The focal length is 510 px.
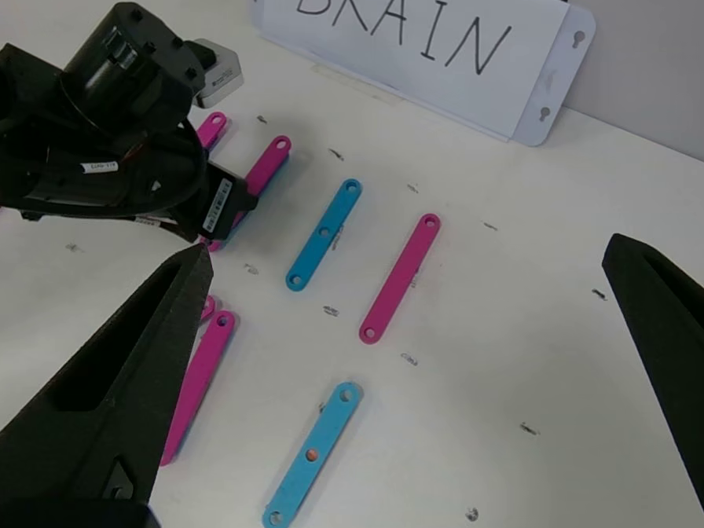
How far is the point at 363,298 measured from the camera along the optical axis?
43.5cm

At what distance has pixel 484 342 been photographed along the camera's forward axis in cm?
40.9

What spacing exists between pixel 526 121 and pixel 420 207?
0.124 metres

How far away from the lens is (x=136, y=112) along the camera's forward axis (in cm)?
30.5

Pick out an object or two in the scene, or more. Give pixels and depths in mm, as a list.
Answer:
- white card (428, 58): 481 mm

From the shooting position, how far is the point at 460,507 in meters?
0.364

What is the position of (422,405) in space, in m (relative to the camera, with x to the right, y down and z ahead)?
(0.055, 0.110, 0.395)

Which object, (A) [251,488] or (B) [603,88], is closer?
(A) [251,488]

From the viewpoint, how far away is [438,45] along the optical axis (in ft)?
1.542

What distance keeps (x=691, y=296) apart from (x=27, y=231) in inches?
21.66

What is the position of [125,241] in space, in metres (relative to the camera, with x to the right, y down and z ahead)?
(-0.210, -0.021, 0.481)

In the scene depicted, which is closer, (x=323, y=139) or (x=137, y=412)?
(x=137, y=412)

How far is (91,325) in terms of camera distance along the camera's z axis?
45.2 centimetres

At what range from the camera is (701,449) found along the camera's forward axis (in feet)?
0.294

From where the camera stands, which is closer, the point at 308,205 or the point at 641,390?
the point at 641,390

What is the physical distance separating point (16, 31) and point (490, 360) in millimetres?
643

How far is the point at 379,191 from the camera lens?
475mm

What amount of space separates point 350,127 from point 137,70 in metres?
0.247
